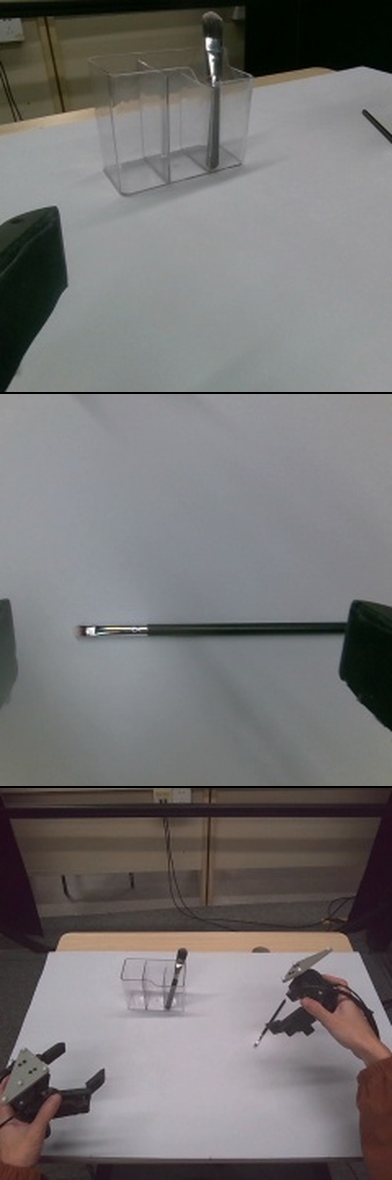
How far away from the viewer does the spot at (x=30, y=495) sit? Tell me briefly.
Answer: Looks like 7.6 in.
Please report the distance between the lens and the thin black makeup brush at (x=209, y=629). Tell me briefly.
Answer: Roughly 7.0 in.
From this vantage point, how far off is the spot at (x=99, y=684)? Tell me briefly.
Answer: Depth: 6.6 in.
